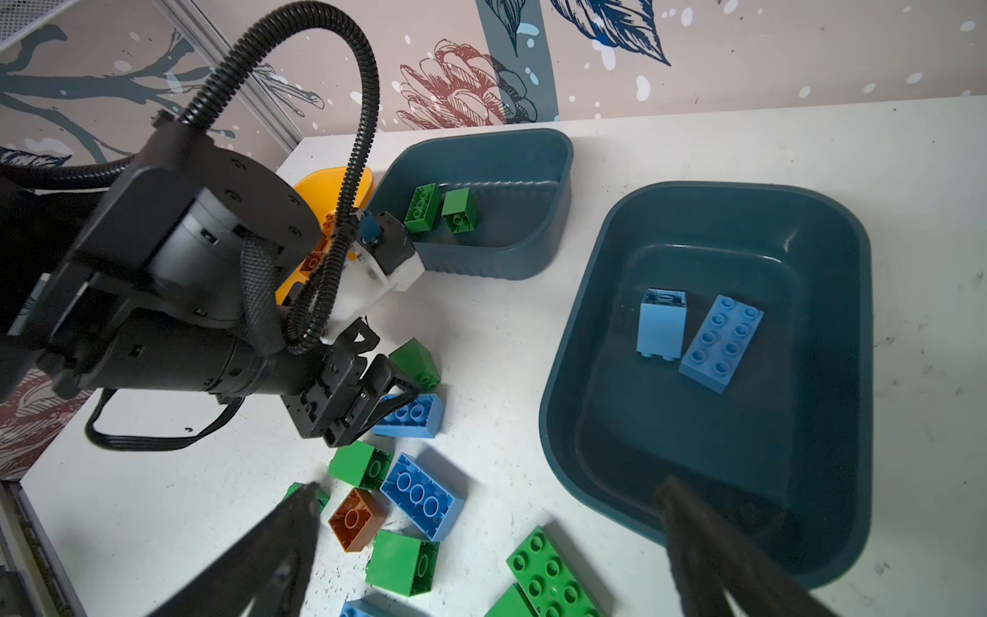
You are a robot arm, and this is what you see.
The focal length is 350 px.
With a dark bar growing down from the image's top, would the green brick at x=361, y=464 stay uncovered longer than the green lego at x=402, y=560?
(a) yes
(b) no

b

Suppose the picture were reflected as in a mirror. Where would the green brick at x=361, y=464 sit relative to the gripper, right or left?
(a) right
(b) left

a

